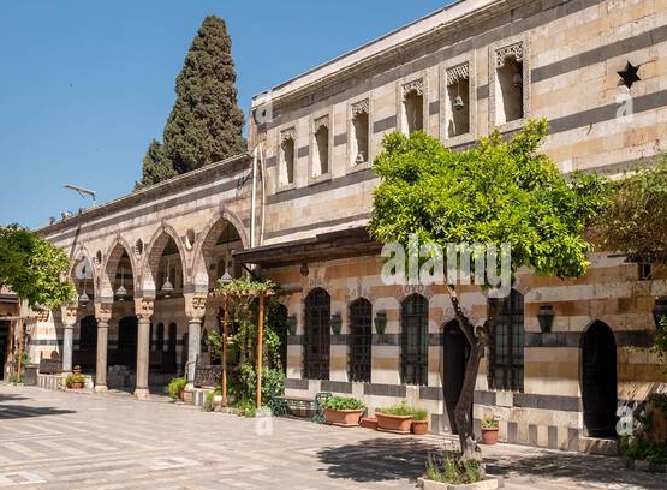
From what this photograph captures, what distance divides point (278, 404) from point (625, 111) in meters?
12.4

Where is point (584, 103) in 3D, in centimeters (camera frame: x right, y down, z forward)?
(482, -269, 1363)

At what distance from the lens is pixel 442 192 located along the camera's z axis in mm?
9678

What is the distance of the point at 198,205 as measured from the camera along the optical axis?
25939 mm

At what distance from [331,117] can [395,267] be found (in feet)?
33.6

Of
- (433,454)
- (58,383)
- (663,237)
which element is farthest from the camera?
(58,383)

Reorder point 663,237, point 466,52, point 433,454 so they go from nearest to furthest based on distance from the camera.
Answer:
point 663,237, point 433,454, point 466,52

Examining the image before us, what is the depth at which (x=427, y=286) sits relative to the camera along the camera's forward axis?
53.9 feet

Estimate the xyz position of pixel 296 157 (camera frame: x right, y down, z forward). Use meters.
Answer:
(-0.92, -2.40, 21.33)

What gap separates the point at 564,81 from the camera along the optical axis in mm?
14129

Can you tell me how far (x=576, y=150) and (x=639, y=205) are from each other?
13.5ft

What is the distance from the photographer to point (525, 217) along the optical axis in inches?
377

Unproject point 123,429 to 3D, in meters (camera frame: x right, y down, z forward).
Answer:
(-4.92, 4.47, 18.03)

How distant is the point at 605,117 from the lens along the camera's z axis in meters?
13.2

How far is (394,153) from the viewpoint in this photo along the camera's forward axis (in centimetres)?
1084

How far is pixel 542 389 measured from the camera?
540 inches

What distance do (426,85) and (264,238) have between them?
288 inches

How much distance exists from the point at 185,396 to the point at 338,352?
8.16m

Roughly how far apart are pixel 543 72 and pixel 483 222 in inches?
253

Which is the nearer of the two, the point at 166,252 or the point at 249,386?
the point at 249,386

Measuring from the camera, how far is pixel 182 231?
87.8 feet

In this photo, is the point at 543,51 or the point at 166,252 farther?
the point at 166,252

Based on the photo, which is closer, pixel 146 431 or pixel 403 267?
pixel 403 267
